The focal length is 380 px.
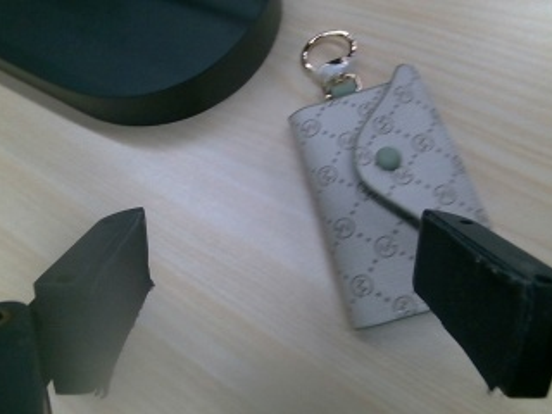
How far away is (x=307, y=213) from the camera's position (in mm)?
183

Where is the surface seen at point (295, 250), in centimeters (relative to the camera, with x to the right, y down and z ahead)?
(0.9, 2.1, 17.8)

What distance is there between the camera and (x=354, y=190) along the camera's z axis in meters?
0.162

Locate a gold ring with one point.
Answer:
(328, 47)

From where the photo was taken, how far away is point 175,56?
0.210m

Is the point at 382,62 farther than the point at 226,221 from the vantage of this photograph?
Yes

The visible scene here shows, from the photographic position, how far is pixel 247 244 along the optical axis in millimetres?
180

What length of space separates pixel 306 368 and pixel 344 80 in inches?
5.50

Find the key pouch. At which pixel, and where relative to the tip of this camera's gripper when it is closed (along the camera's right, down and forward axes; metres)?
(385,195), offset (0.043, -0.011, 0.041)

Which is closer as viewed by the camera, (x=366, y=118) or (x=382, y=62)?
(x=366, y=118)

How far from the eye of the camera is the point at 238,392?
0.161m

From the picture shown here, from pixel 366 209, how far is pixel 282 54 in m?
0.106

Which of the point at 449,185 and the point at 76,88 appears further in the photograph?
the point at 76,88

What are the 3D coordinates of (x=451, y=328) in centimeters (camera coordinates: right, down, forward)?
(4.0, 2.8, 8.9)

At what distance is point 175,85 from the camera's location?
17.3cm

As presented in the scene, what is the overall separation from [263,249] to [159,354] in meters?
0.067

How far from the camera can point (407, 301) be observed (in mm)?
151

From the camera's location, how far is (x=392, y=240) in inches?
6.12

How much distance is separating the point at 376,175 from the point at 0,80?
0.227m
